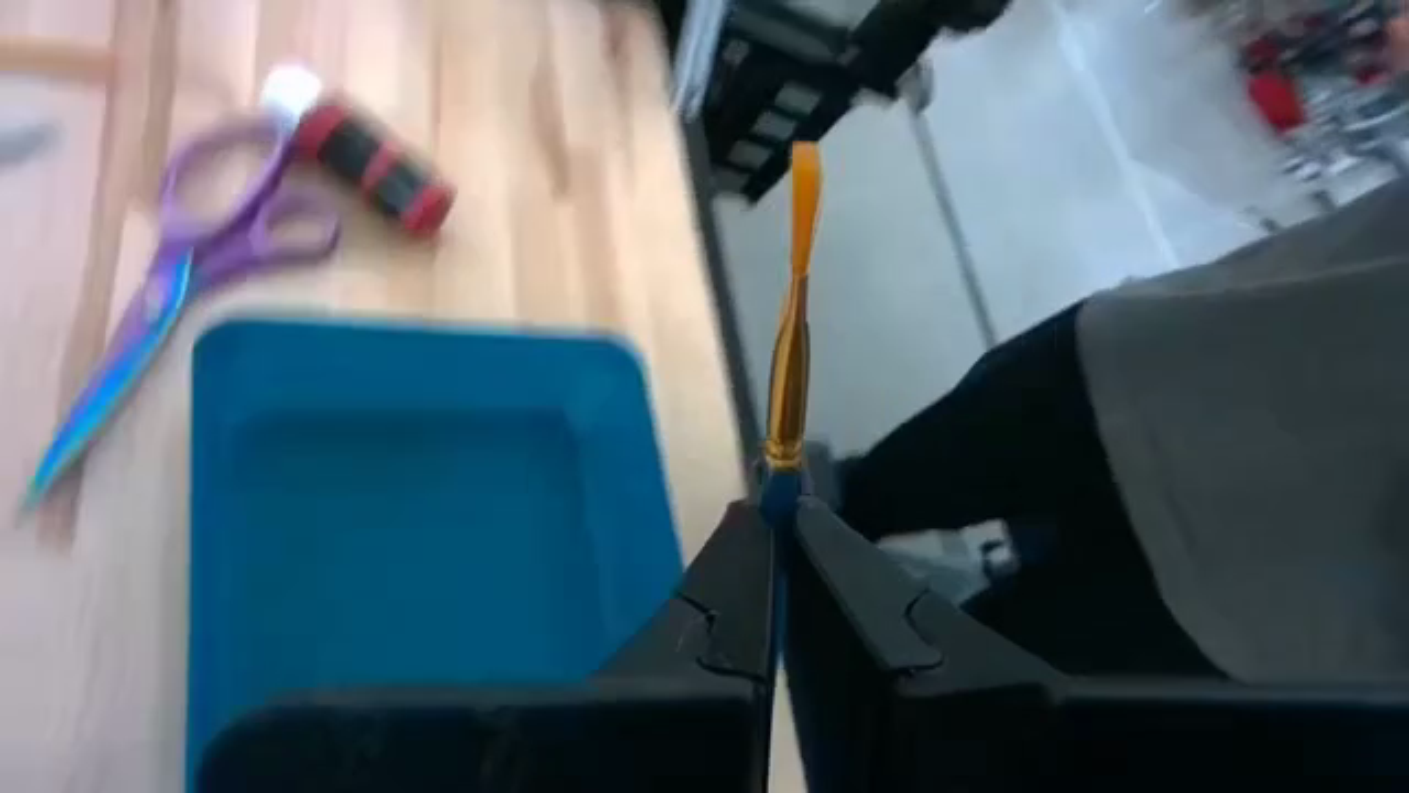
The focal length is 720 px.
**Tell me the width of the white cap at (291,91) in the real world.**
Approximately 2.7 centimeters.

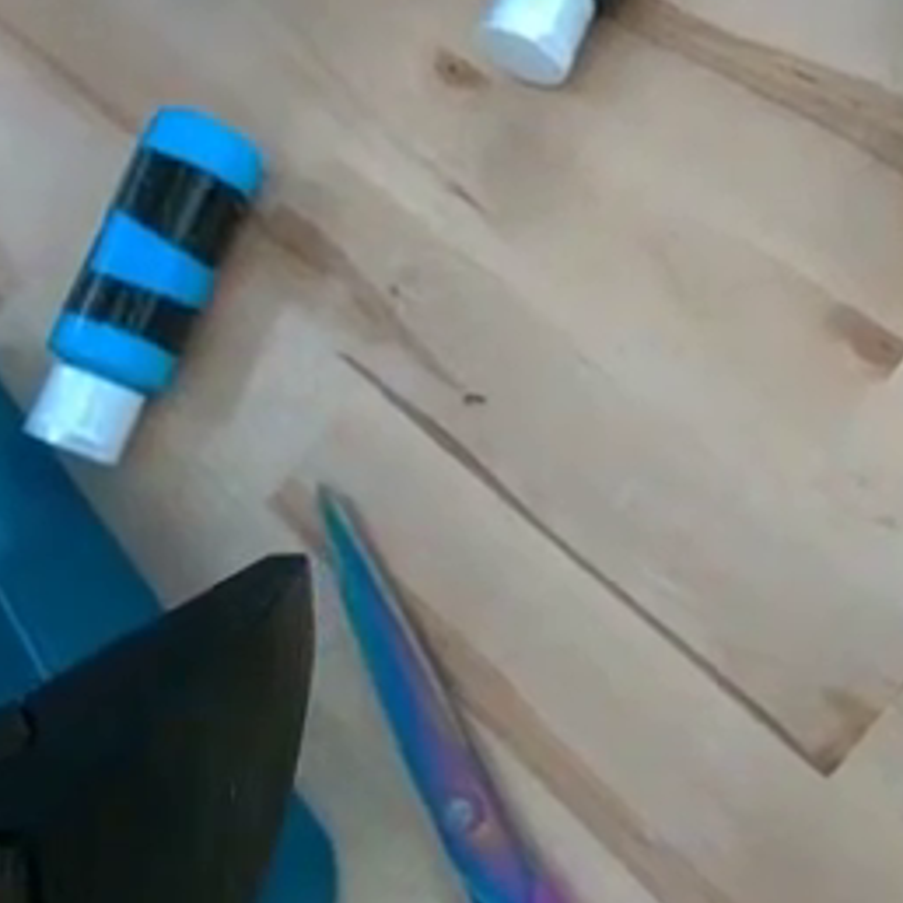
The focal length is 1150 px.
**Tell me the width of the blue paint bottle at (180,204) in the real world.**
Approximately 3.1 centimeters.

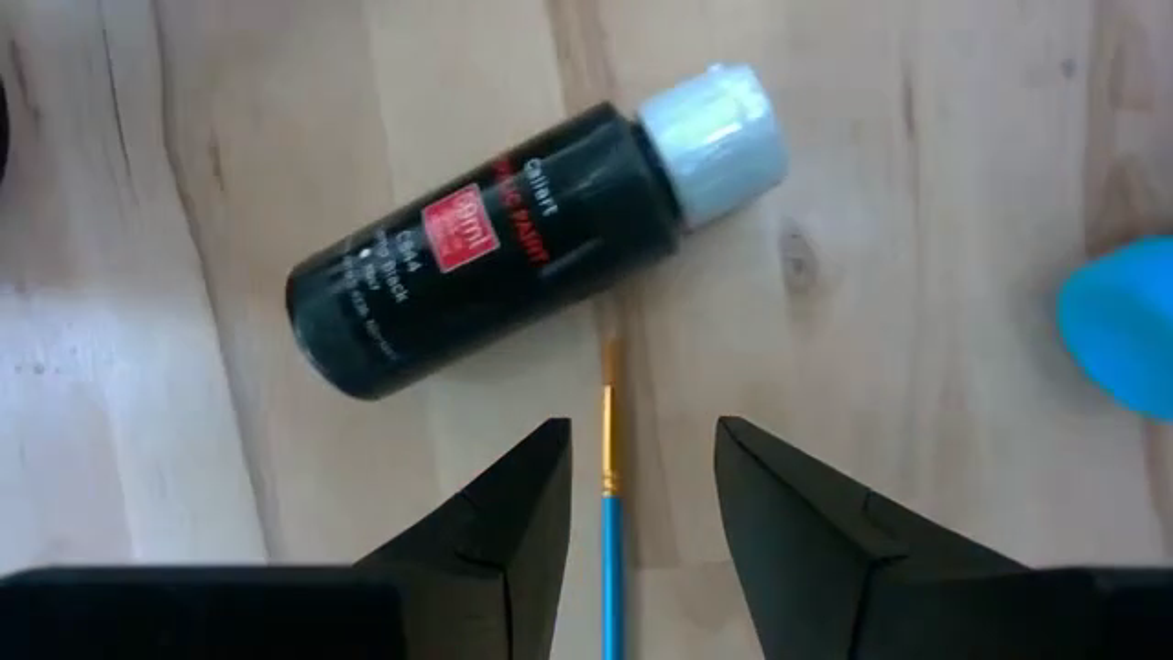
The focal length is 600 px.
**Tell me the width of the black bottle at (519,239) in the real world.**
Approximately 3.1 centimeters.

